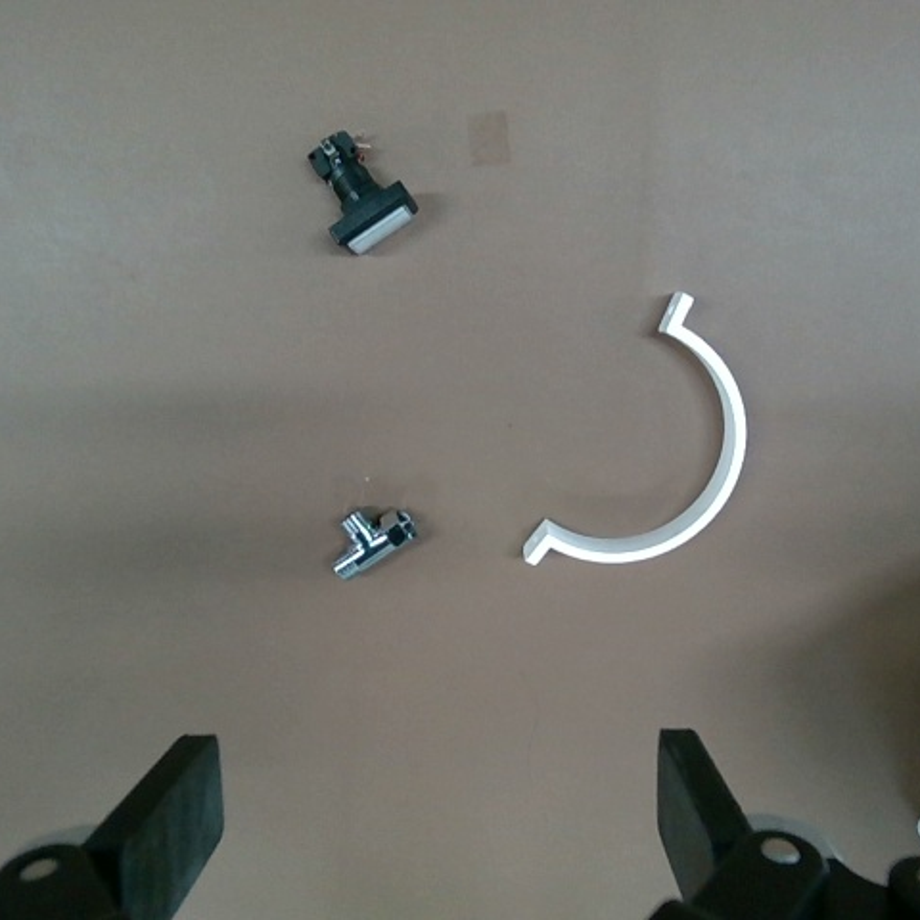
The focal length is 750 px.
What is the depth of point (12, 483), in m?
0.490
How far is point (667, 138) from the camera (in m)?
0.439
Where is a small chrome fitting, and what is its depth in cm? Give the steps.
Pixel: (372, 541)
Opposite edges: (353, 510), (381, 558)
Apparent size = √((381 - 353)² + (558 - 510)²) = 56 px
True size ≈ 3.6 cm
Distance = focal length × true size / apparent size = 750 × 3.6 / 56 = 48.2 cm
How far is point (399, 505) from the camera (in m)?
0.493
